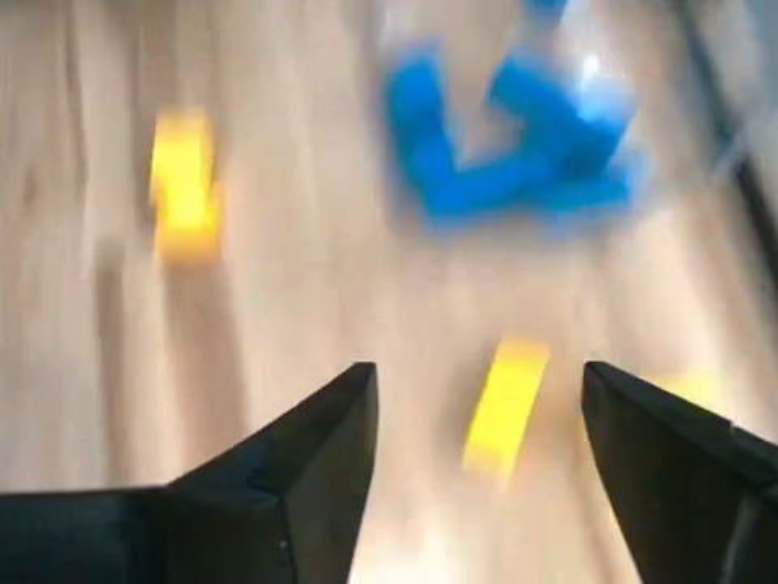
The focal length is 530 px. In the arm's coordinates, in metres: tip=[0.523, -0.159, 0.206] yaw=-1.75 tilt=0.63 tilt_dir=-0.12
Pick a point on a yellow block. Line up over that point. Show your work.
Yellow block: pixel (490, 446)
Where the gripper would land: (472, 418)
Error right in the image ≈ 0.010 m
Error up in the image ≈ -0.014 m
Image right, in the arm's axes = (cos(yaw), sin(yaw)) = (cos(-1.75), sin(-1.75)) = (-0.178, -0.984)
Image up, in the arm's axes = (-sin(yaw), cos(yaw)) = (0.984, -0.178)
Move = error right × image right + error up × image up = 0.010 × (-0.178, -0.984) + (-0.014) × (0.984, -0.178) = (-0.016, -0.007) m
Target = tip + move = (0.523, -0.159) + (-0.016, -0.007) = (0.507, -0.166) m
Distance to move = √((-0.016)² + (-0.007)²) = 0.017 m
Lined up already (within 0.02 m)? 0.017 < 0.02, so yes
